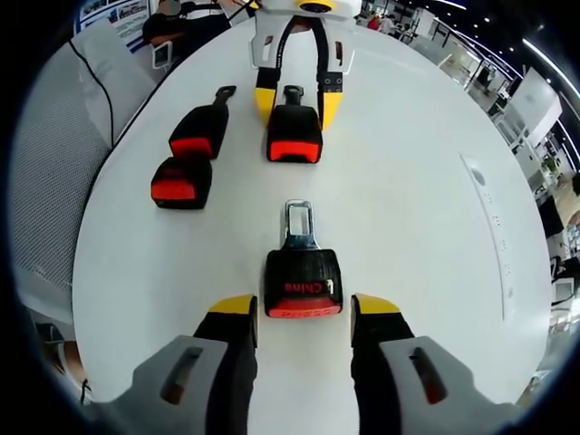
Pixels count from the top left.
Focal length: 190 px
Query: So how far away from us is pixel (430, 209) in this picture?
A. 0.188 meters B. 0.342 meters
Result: A.
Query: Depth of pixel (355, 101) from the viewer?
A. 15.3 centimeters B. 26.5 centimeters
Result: B.
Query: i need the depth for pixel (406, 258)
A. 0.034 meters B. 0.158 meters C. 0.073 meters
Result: B.
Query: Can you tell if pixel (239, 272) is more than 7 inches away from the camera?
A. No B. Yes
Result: A.
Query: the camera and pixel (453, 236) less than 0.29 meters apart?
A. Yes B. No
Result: A.
